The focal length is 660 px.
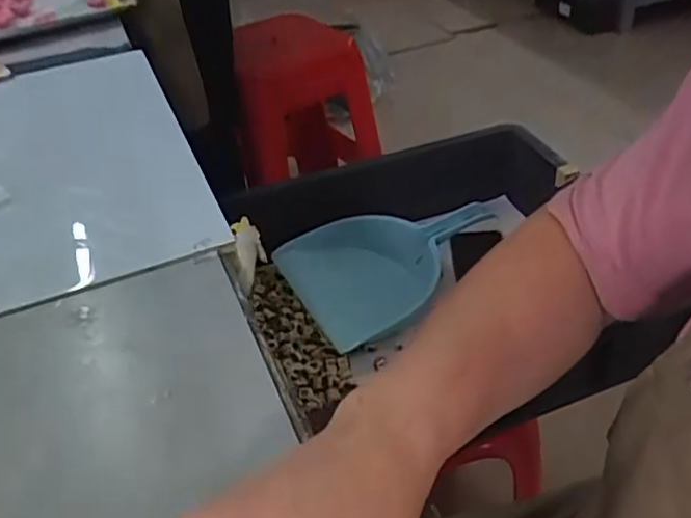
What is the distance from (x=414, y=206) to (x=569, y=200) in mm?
560

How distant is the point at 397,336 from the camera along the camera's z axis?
2.501 ft

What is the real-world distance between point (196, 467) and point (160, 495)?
0.02 meters

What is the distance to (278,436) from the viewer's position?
0.33 metres

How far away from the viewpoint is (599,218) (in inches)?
13.13

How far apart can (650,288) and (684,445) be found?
0.12m

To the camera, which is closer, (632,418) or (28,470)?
(632,418)

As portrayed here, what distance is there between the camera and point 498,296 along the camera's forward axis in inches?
12.20

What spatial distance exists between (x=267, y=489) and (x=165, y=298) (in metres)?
0.21

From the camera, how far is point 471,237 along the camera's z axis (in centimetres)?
87.0

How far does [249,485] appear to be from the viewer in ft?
0.72

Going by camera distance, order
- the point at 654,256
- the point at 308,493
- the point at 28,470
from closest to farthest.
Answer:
the point at 308,493 < the point at 654,256 < the point at 28,470

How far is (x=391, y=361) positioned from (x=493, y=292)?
1.479 ft

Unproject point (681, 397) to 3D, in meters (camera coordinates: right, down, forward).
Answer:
(0.125, 0.051, 0.237)

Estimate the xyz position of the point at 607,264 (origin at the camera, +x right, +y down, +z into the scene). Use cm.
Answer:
(13.4, 0.3, 32.7)

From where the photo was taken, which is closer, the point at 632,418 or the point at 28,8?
the point at 632,418

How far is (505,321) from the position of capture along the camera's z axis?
302 mm

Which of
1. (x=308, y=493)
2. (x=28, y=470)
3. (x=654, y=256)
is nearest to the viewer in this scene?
(x=308, y=493)

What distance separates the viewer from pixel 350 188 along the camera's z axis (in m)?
0.85

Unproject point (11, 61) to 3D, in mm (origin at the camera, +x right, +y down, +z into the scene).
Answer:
(-371, -220, 756)

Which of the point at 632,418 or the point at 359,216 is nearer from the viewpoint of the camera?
the point at 632,418

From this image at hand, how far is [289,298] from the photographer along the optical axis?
0.84 metres

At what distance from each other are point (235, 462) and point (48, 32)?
1.912 feet
